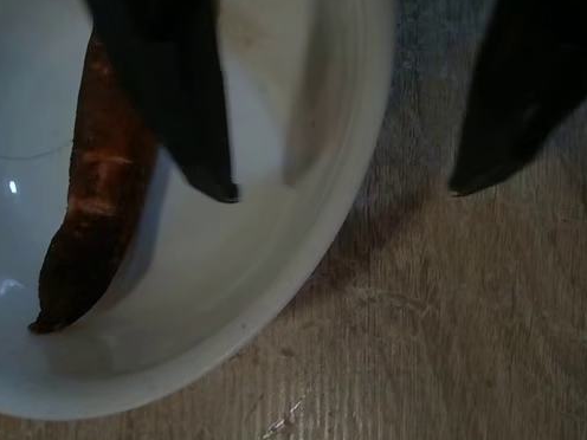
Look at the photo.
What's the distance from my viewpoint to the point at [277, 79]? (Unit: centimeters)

13.1 cm.

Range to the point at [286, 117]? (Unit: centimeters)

12.9 cm.

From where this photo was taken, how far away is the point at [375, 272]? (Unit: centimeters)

13.5 cm.

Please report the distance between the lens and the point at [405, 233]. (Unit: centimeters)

13.5 cm.

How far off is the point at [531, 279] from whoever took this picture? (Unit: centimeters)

12.8 cm.

